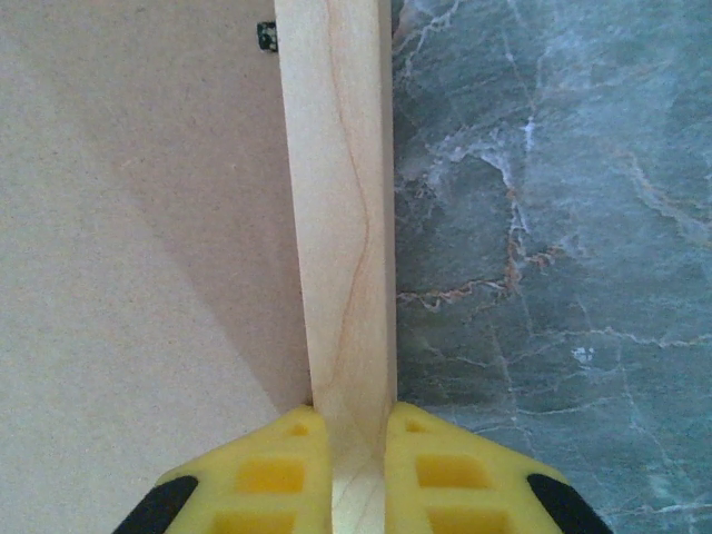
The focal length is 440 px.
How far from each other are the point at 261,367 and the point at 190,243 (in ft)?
0.110

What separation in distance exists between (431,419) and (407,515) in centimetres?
2.8

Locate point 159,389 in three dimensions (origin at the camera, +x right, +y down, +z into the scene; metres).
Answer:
(-0.052, 0.033, 0.111)

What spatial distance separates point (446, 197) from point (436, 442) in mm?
43

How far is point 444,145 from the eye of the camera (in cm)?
7.8

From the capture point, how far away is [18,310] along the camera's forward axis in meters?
0.110

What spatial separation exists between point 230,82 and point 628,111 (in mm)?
70

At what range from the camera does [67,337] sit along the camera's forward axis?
0.111 metres

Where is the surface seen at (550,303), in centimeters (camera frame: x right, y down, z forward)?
(3.7, 0.8, 8.5)

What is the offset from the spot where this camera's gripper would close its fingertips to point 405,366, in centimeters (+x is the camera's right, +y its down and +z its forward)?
(1.0, -1.2, 0.3)

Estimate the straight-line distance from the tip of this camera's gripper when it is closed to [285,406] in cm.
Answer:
2.3

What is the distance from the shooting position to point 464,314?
0.292 feet

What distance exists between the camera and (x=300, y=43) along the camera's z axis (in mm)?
68

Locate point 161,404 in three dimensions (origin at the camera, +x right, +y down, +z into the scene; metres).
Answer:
(-0.052, 0.037, 0.113)

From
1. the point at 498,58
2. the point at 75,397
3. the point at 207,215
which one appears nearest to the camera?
the point at 498,58

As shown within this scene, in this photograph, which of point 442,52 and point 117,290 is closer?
point 442,52

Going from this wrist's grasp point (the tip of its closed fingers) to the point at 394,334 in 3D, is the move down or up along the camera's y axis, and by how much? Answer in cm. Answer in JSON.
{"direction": "up", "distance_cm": 2.2}

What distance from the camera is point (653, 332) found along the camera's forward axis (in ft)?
0.273

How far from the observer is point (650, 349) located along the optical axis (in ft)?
0.277

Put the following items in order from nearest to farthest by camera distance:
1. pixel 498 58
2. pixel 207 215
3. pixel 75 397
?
1. pixel 498 58
2. pixel 207 215
3. pixel 75 397

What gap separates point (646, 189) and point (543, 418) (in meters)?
0.052

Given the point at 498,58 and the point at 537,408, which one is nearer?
the point at 498,58

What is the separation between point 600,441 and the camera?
0.094 m

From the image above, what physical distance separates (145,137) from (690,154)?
0.100m

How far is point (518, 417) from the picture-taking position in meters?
0.096

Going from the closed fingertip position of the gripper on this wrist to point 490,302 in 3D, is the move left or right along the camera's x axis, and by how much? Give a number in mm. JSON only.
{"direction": "right", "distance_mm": 26}

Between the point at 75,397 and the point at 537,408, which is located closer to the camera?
the point at 537,408
